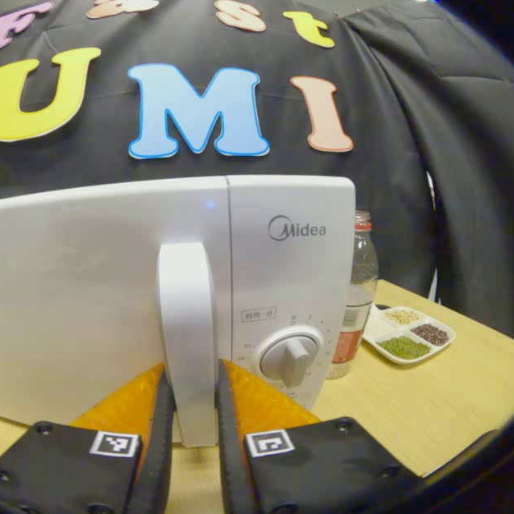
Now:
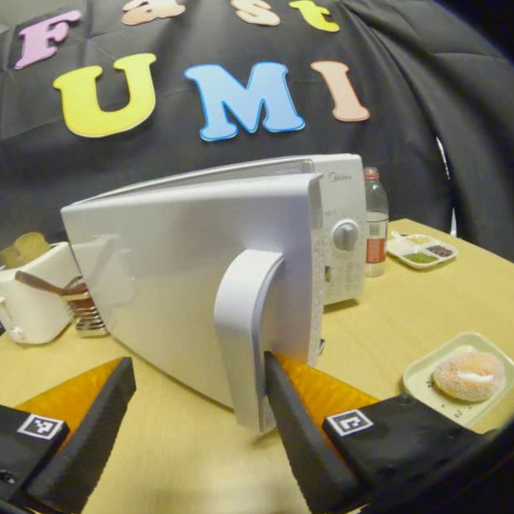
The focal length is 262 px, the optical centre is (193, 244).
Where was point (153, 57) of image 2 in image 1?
[98, 51]
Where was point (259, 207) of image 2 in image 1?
moved
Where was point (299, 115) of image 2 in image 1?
[264, 137]
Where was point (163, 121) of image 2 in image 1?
[89, 128]
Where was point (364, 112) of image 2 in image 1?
[347, 143]
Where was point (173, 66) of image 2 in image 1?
[120, 64]
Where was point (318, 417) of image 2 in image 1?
on the gripper
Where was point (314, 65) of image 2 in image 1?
[294, 79]
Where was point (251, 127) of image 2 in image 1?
[197, 146]
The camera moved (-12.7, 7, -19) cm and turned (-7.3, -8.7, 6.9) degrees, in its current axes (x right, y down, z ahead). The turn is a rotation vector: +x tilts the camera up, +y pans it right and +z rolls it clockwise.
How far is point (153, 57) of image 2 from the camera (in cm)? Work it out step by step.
In image 1: (98, 51)
Lens distortion: too large to triangulate
Depth ≈ 66.5 cm
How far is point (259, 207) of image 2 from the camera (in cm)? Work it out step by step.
In image 1: it moved, so can't triangulate
Depth ≈ 11.4 cm
